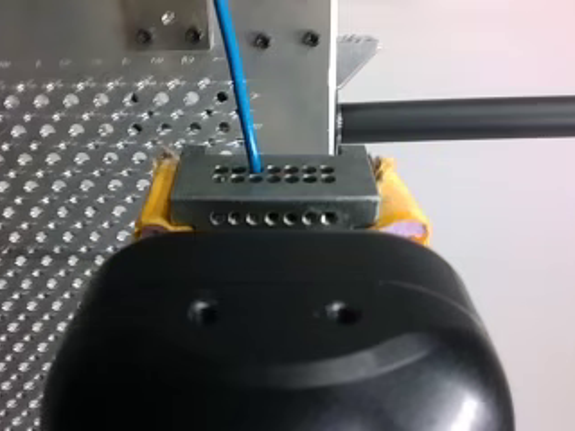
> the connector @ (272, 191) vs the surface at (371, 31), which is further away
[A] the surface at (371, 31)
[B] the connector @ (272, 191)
[A] the surface at (371, 31)
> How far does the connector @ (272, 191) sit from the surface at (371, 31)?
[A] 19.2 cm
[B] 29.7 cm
[B] 29.7 cm
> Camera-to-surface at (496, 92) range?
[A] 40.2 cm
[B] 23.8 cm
[A] 40.2 cm
